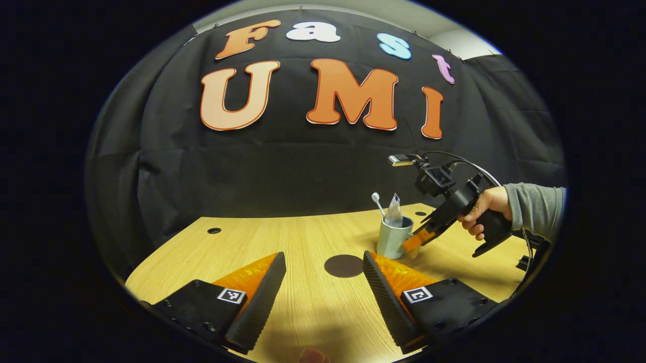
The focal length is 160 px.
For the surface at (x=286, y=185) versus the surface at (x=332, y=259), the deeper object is the surface at (x=286, y=185).
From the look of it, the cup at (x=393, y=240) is 334 mm from the camera.
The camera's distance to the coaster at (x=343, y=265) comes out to 339 mm.
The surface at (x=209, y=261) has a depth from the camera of 289 mm.
